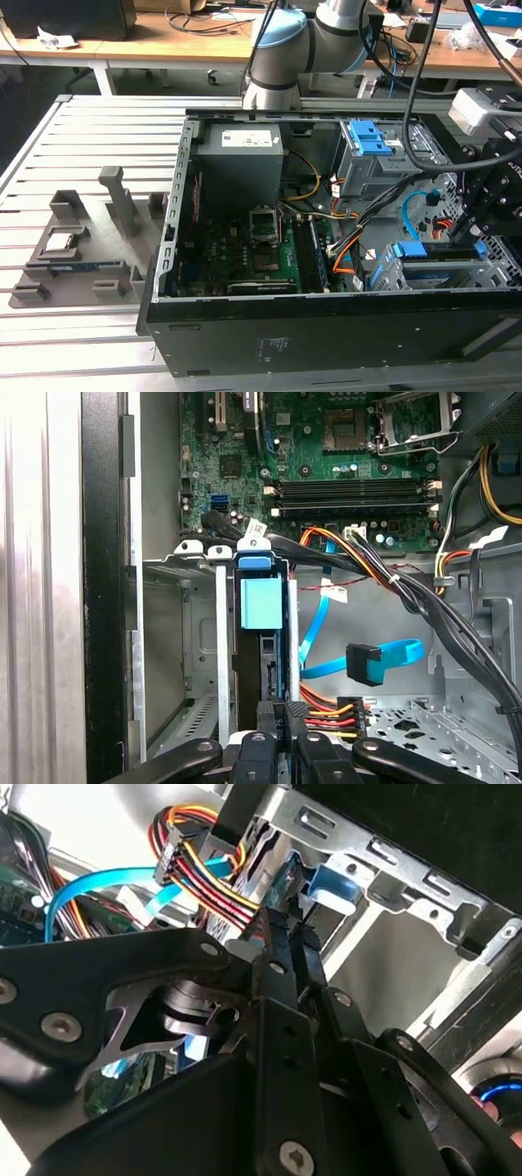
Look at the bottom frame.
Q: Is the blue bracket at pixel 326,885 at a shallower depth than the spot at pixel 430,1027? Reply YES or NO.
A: YES
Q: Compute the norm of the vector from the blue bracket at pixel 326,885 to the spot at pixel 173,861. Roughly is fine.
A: 5 centimeters
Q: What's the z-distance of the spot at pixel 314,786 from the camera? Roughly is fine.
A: 12 centimeters
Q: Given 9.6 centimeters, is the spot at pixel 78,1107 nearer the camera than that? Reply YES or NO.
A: YES
